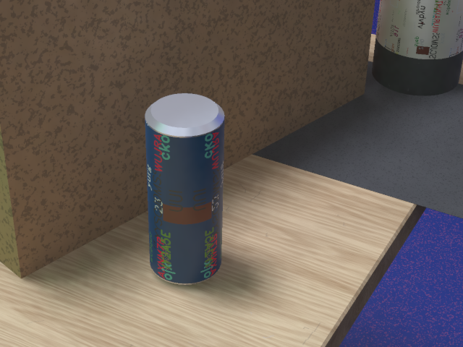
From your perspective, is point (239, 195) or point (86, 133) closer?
point (86, 133)

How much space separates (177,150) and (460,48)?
40.4 cm

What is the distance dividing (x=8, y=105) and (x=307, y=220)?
10.32 inches

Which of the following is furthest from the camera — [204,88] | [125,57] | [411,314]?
[411,314]

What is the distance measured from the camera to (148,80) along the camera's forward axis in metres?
0.691

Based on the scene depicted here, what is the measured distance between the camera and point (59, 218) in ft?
2.247

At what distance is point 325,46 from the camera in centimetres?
83.8

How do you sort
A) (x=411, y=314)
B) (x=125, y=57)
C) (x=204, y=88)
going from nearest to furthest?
1. (x=125, y=57)
2. (x=204, y=88)
3. (x=411, y=314)

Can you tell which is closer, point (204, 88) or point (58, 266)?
point (58, 266)

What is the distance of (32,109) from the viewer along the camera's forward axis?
2.042ft

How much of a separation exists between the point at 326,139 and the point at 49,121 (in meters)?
0.298

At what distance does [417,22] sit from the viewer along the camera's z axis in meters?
0.877

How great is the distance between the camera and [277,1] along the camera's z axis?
0.761 m

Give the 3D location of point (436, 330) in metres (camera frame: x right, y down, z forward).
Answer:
(0.333, 0.255, 1.527)

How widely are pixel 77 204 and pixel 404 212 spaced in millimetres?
263

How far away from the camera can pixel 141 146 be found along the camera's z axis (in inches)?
28.19

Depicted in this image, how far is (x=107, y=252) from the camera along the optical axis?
71.0cm

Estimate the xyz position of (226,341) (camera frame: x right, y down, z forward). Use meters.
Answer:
(-0.003, 0.114, 0.635)

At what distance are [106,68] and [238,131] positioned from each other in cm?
17.4

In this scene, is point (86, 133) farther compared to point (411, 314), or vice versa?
point (411, 314)

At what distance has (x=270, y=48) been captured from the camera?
30.75 inches

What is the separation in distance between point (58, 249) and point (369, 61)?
1.398 ft

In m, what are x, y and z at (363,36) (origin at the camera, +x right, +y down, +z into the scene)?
(0.123, -0.128, 0.875)
